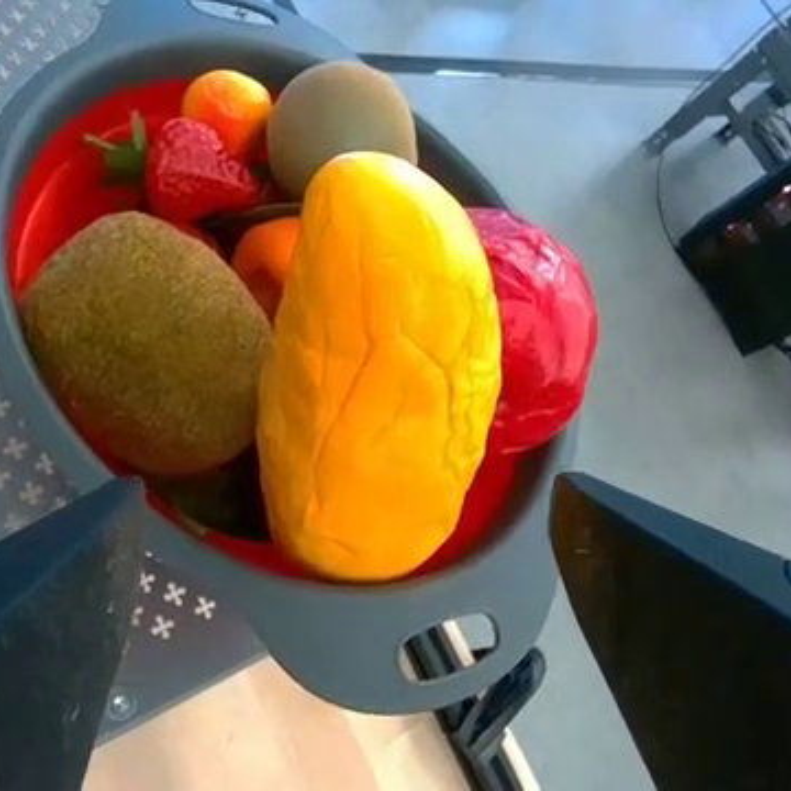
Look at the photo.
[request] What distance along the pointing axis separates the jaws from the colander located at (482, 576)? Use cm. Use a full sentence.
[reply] The remaining forward travel before the fingers are even with the colander located at (482, 576) is 7.0 cm.
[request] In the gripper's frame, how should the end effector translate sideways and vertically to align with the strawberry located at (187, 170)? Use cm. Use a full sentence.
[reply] Aligning the claw with the strawberry located at (187, 170) in the gripper frame takes 4.5 cm to the left and 4.2 cm up.
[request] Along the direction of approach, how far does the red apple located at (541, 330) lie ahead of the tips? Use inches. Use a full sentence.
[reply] The remaining forward travel before the fingers are even with the red apple located at (541, 330) is 3.7 in.
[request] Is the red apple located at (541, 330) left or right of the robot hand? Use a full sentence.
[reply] Compared with the jaws, the red apple located at (541, 330) is off to the right.
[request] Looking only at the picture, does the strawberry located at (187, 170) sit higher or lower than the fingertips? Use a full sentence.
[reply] In the picture, the strawberry located at (187, 170) appears higher than the fingertips.
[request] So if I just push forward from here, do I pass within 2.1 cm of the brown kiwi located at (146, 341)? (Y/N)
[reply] N
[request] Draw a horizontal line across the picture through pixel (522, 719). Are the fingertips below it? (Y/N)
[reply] N.
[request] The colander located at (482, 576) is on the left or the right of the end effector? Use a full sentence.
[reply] In this image, the colander located at (482, 576) sits on the gripper's right.
